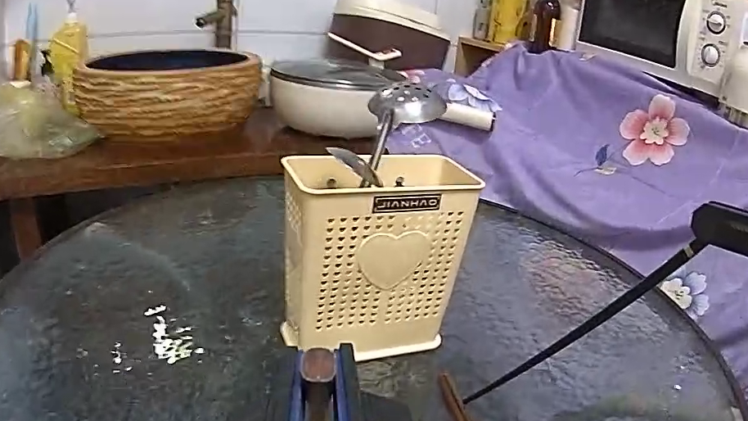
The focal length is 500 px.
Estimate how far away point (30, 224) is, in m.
0.78
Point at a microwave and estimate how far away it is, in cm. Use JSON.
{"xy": [675, 30], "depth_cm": 86.7}
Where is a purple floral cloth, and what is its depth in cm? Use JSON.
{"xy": [598, 148], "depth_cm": 97.4}
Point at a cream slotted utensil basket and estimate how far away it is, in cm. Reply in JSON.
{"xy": [371, 255], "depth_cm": 36.4}
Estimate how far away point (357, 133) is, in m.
0.98
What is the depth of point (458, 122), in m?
0.97
